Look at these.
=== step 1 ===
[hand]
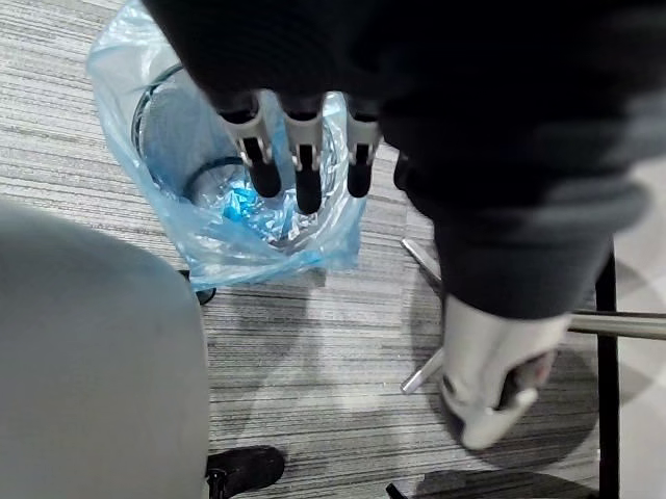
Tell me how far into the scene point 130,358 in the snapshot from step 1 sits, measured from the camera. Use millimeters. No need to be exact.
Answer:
It's 92mm away.
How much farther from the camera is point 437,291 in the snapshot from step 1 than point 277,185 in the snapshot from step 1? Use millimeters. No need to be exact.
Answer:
522mm behind.
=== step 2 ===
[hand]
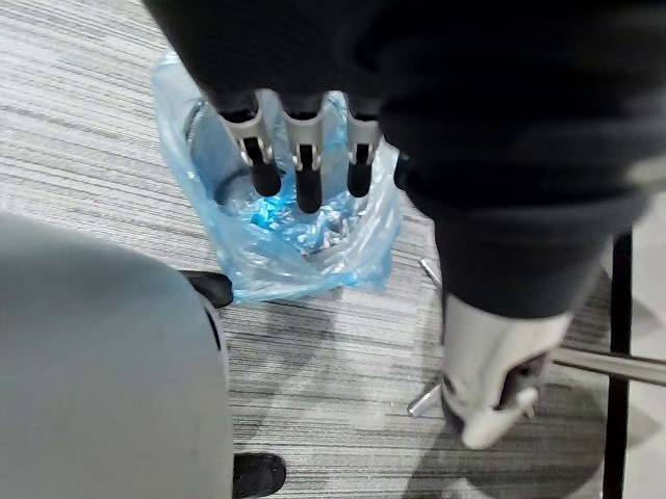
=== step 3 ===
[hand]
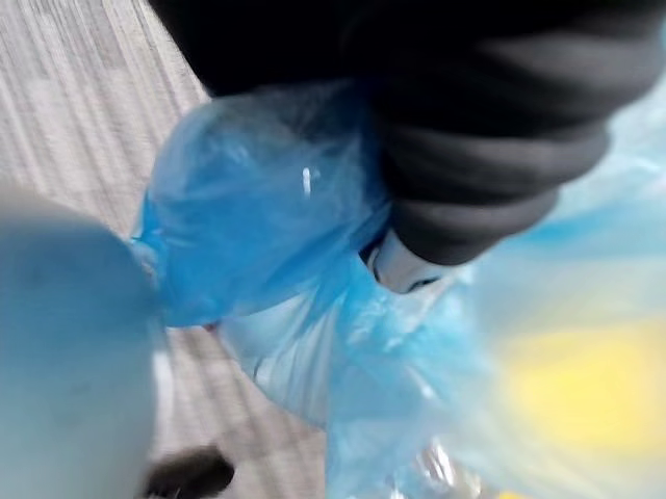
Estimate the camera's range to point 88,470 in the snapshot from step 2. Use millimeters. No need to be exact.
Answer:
The depth is 100mm.
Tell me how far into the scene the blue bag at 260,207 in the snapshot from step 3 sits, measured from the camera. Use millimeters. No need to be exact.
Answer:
Roughly 72mm from the viewpoint.
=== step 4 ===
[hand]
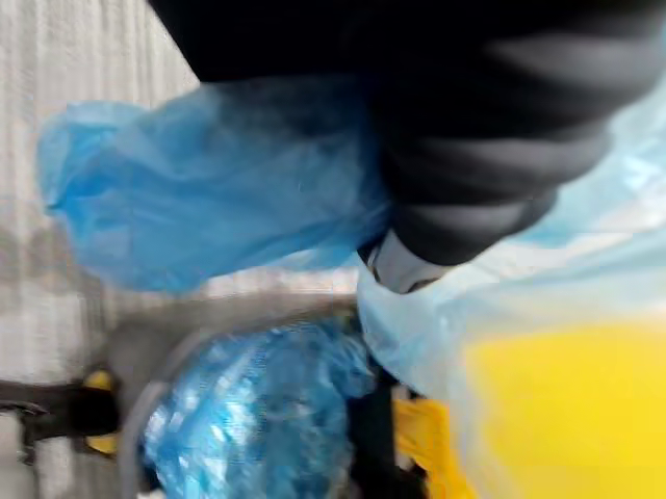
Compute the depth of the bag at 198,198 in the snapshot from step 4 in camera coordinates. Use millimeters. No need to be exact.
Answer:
87mm.
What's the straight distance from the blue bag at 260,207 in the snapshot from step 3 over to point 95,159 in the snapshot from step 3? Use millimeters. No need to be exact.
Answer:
That's roughly 576mm.
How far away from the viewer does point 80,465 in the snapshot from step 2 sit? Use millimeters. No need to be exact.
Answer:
98mm.
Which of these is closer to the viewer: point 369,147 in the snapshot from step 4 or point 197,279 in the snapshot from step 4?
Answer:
Point 369,147 in the snapshot from step 4 is nearer.
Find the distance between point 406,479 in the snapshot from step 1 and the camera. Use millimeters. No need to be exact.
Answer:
The camera is 622mm from point 406,479 in the snapshot from step 1.
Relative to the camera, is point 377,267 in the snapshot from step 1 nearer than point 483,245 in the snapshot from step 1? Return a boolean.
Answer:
False
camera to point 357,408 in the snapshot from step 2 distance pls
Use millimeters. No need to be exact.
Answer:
The camera is 601mm from point 357,408 in the snapshot from step 2.
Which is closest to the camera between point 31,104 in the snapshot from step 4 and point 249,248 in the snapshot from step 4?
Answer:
Point 249,248 in the snapshot from step 4 is nearer.
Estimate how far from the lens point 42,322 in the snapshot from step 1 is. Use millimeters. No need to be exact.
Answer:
That's 87mm.
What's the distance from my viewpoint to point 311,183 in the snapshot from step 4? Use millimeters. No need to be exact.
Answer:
Somewhere near 77mm.
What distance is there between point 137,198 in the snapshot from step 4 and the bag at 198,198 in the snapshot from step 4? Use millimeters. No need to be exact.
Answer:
~24mm
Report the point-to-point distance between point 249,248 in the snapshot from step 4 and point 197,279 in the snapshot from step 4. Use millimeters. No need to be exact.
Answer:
They're about 26mm apart.
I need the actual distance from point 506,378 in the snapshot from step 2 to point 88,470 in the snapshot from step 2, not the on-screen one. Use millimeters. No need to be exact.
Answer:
Around 128mm.
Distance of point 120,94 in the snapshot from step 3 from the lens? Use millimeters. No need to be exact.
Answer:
It's roughly 511mm from the lens.
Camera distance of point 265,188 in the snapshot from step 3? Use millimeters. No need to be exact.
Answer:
Approximately 70mm.
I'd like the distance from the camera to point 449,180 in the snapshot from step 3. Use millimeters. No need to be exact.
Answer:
49mm.
